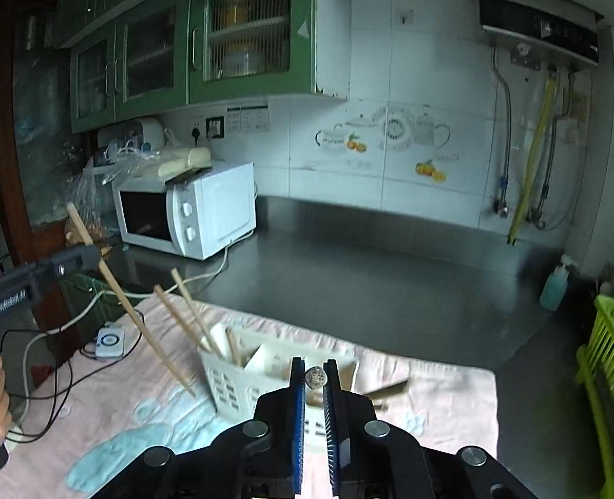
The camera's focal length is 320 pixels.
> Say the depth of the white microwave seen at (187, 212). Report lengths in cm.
85.5 cm.
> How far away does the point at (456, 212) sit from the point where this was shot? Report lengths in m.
0.932 m.
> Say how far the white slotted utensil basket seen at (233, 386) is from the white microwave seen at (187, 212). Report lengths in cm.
62.0 cm.
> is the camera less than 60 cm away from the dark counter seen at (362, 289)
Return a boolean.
False
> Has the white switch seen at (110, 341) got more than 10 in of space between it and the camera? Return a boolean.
True
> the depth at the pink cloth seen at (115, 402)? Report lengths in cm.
41.9 cm.
